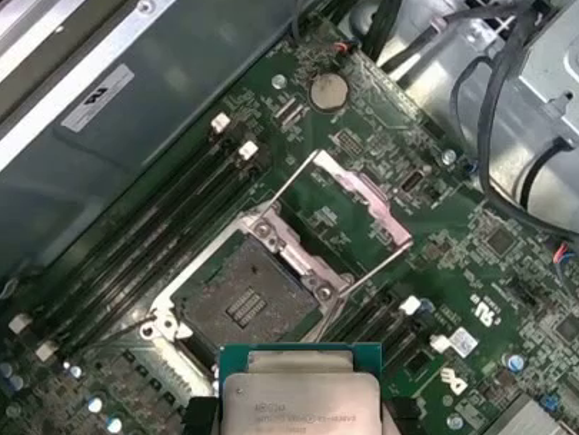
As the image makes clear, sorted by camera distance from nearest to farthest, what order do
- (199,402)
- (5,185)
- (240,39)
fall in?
(199,402)
(5,185)
(240,39)

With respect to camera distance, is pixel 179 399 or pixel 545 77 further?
pixel 179 399

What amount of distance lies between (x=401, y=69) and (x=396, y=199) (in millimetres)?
78

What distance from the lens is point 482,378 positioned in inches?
12.07

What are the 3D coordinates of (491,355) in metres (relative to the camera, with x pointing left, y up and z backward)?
(-0.107, -0.073, -0.307)

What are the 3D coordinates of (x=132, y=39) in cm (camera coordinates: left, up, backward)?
(4.5, 5.1, -16.1)

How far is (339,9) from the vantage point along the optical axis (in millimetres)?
325

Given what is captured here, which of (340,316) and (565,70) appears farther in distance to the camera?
(340,316)

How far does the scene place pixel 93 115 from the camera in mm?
206

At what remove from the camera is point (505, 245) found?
1.015 feet

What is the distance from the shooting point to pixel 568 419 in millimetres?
306

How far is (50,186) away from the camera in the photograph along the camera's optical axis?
22.8 centimetres

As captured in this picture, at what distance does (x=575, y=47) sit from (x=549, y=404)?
0.184m

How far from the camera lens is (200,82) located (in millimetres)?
271

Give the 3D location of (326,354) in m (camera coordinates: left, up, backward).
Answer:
(-0.011, -0.039, -0.165)

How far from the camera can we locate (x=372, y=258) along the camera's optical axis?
30.8 centimetres

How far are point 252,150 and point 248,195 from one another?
2.7cm

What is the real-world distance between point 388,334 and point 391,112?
0.119m

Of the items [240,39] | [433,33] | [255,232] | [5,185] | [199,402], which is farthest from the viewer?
[433,33]

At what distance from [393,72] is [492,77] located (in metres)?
0.086

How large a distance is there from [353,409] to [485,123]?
0.159 metres

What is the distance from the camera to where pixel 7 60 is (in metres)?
0.323

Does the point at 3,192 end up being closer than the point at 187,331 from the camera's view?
Yes
